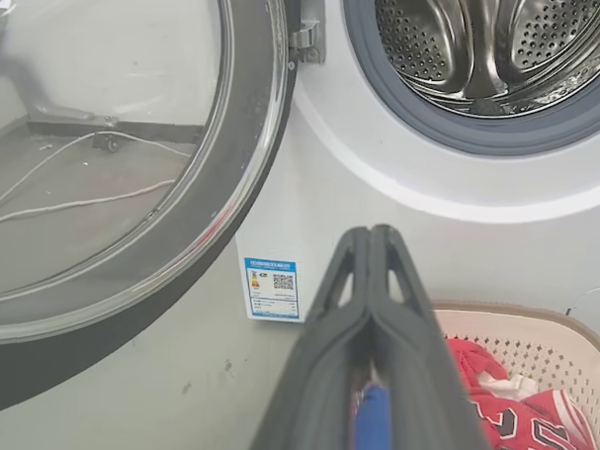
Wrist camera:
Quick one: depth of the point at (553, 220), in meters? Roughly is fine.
Roughly 0.53 meters.
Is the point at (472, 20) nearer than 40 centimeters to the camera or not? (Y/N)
N
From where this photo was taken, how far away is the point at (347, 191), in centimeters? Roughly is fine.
I'd say 56 centimeters.
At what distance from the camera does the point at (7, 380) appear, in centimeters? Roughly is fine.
Approximately 37 centimeters.
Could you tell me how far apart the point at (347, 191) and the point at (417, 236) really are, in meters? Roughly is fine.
Looks like 0.10 meters.
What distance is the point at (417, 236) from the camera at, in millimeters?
The depth is 579 millimeters.
